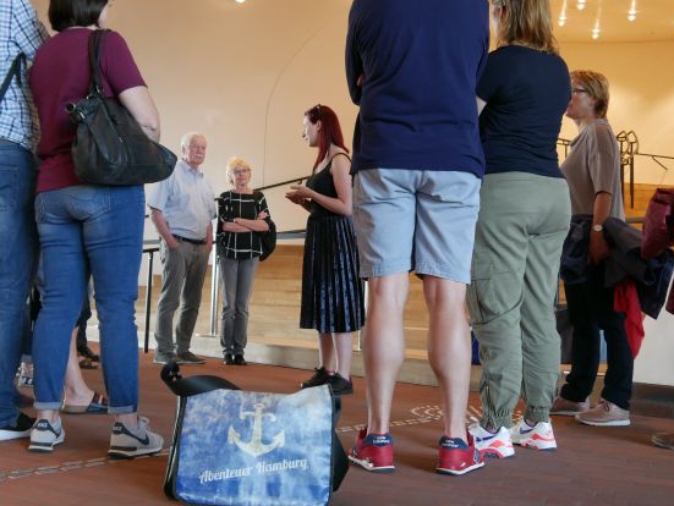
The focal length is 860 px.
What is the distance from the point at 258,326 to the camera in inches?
369

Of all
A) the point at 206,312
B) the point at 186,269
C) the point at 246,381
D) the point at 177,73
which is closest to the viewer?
the point at 246,381

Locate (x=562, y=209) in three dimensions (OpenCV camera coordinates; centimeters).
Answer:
(83, -16, 329)

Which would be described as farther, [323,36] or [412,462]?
[323,36]

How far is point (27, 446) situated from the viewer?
9.58 feet

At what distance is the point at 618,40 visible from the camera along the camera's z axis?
69.7 ft

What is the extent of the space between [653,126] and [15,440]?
67.6 feet

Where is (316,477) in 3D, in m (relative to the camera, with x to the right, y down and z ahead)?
(-0.05, 0.56, 2.17)

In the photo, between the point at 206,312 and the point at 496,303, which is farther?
the point at 206,312

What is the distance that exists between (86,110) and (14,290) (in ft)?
2.45

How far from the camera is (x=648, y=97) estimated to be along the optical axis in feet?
69.8

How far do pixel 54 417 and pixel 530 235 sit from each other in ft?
6.04

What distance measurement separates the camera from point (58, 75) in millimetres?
2793

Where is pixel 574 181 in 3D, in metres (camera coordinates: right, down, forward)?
(1.18, -0.36, 4.42)

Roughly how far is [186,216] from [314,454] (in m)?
4.80

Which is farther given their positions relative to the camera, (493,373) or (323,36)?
(323,36)

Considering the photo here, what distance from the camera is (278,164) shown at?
1559 centimetres

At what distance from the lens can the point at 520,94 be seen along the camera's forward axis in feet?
10.4

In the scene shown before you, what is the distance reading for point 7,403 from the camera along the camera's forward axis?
3.01 metres

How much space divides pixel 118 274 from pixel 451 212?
1108 millimetres

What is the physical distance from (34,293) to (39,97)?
65.9 inches

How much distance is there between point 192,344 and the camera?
26.7ft

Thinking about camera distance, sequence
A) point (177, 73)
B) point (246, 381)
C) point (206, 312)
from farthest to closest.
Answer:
point (177, 73)
point (206, 312)
point (246, 381)
